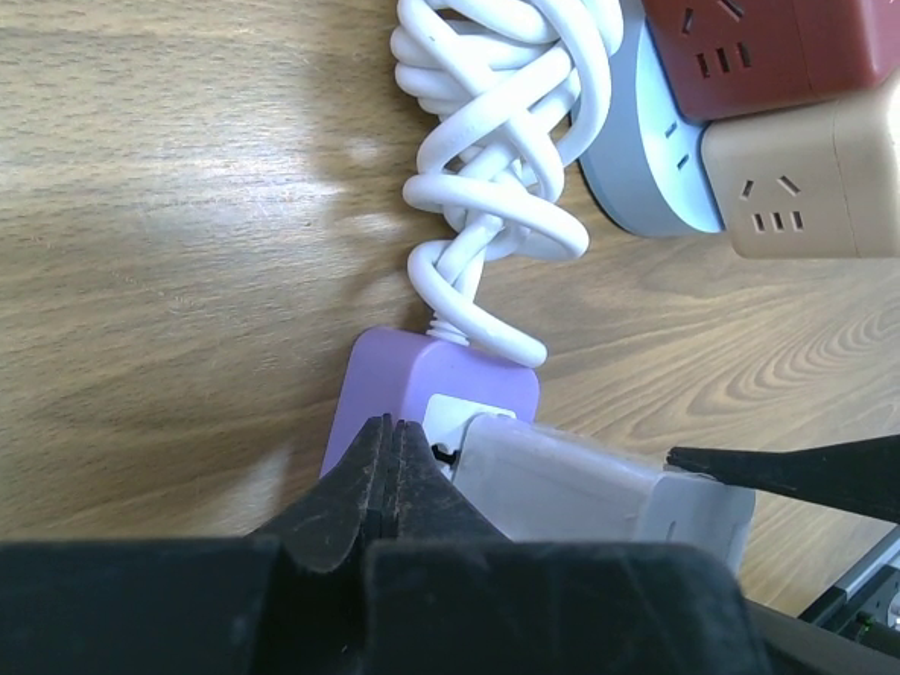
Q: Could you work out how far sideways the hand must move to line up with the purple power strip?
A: right: 0.1cm
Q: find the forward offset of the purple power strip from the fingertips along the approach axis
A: 1.4cm
